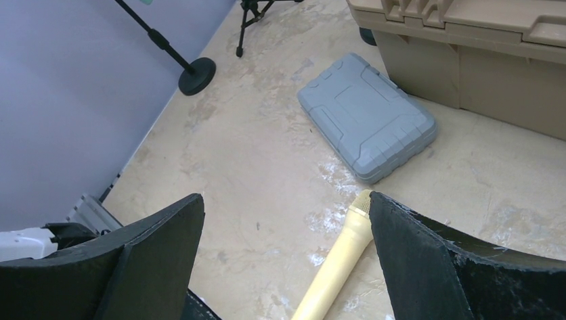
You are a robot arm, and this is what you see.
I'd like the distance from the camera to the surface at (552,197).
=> 302 mm
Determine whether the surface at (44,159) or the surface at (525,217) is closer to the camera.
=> the surface at (525,217)
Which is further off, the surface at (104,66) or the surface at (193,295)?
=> the surface at (104,66)
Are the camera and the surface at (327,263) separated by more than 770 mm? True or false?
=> false
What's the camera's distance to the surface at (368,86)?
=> 418 mm
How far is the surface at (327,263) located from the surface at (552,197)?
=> 251 mm
